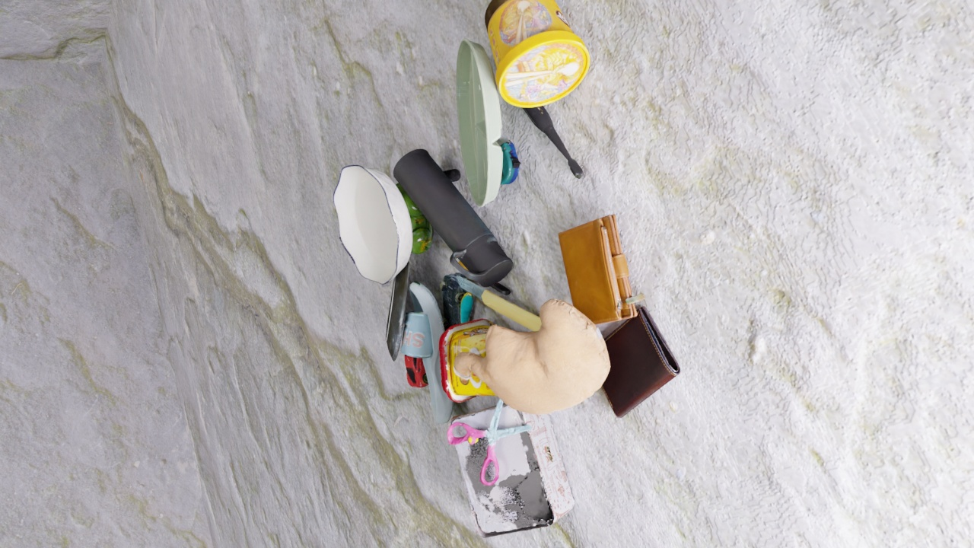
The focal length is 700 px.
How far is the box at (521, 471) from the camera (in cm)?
105.1
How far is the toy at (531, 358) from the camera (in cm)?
91.2
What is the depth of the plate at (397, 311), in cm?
121.7
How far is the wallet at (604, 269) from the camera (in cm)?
88.4
